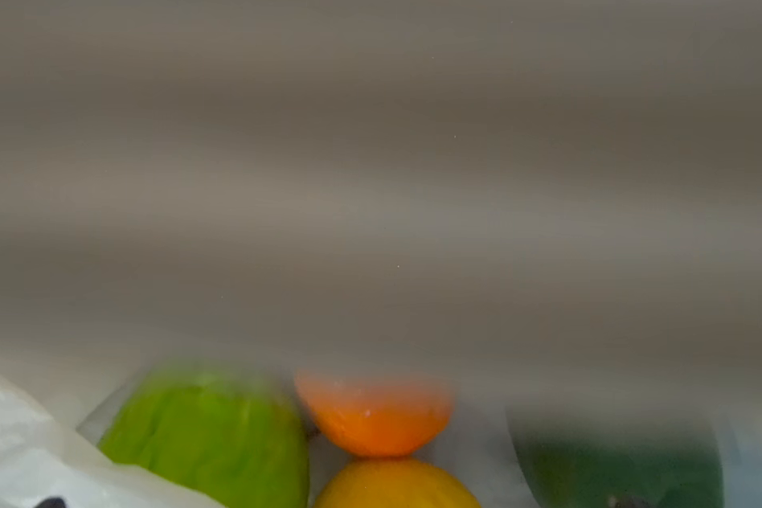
1. Tell me how far into the scene the light green fruit sits, measured from the camera. In centimetres, please.
20.7 centimetres
2. longest dimension the light green fruit
In centimetres, please.
7.9 centimetres
